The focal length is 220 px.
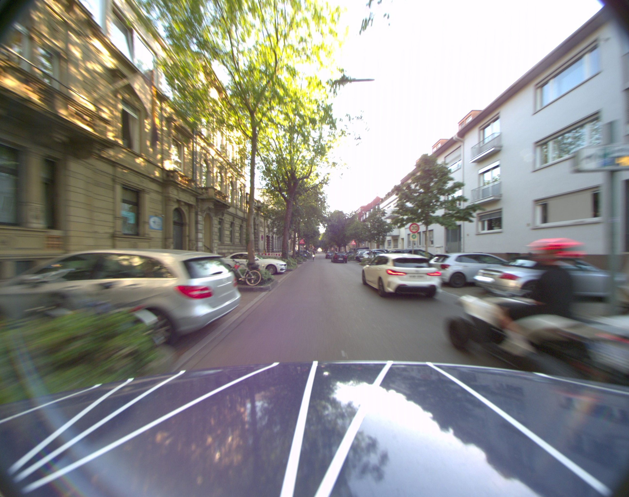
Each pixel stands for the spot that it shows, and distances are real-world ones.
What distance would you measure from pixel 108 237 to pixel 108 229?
13.8 inches

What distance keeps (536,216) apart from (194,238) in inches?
782

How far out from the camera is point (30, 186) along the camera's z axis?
21.2ft

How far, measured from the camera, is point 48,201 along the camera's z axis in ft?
23.7

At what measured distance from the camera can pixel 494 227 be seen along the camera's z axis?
16850mm

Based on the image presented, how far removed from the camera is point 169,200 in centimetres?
1201

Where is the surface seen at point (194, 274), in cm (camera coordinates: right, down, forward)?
(-225, 44, 410)

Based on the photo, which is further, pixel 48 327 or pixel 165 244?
pixel 165 244

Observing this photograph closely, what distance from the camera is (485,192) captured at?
49.8 ft

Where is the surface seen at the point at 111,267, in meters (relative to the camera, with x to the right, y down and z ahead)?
(-3.20, 0.26, 3.47)

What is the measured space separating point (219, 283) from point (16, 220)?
7736mm

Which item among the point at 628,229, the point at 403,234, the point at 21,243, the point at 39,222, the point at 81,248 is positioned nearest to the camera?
the point at 21,243

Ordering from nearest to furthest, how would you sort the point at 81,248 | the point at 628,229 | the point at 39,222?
the point at 39,222, the point at 81,248, the point at 628,229

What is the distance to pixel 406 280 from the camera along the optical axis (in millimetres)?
6343

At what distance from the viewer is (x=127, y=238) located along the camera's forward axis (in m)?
9.67

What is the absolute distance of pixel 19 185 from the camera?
6354 mm

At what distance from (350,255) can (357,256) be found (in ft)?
18.6

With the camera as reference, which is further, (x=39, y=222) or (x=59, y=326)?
(x=39, y=222)

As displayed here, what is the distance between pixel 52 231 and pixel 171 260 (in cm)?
691

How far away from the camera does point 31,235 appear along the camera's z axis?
6.41 m

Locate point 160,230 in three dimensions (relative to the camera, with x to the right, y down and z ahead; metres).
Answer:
(-8.34, -1.10, 11.90)

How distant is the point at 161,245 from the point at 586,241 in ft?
65.7

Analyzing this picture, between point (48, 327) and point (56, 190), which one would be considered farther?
point (56, 190)
